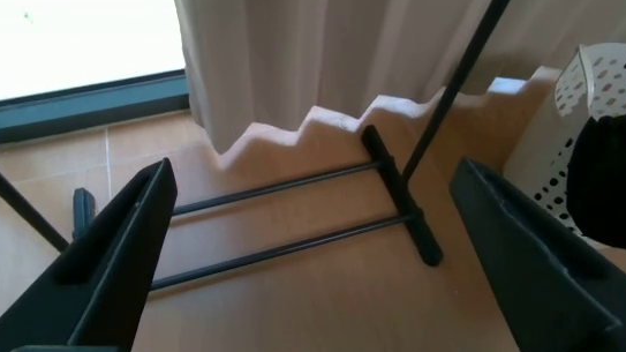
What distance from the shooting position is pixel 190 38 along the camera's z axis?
27.93 inches

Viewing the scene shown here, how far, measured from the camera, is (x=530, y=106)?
1.248 metres

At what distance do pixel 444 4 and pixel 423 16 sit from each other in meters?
0.051

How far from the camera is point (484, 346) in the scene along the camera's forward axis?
0.819m

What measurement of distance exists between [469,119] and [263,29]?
28.29 inches

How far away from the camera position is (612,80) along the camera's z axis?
0.959 meters

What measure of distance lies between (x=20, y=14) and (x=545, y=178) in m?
1.242

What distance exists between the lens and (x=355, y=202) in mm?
984

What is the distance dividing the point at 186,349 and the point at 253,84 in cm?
61.3

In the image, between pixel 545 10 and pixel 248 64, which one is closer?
pixel 248 64

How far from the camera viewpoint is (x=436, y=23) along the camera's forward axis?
3.074 ft

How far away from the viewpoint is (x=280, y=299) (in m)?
0.829

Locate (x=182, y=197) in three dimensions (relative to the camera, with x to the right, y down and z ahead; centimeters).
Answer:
(-32.9, 5.4, 93.3)

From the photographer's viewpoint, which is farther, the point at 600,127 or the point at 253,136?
the point at 253,136

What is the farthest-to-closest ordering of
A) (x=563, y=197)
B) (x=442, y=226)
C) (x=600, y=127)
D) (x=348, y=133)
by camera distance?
(x=348, y=133)
(x=442, y=226)
(x=563, y=197)
(x=600, y=127)

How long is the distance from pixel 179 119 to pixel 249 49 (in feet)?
1.190

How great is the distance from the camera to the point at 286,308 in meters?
0.819

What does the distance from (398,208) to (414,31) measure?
0.439 meters

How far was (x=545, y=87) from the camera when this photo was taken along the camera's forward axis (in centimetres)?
131.1

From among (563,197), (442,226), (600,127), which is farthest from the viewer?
(442,226)

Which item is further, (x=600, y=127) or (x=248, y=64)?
(x=248, y=64)

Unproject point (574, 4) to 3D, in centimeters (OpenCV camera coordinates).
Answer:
(68.7, -45.3, 105.4)

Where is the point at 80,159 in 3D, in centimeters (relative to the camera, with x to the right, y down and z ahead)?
(-62.0, -4.4, 96.5)
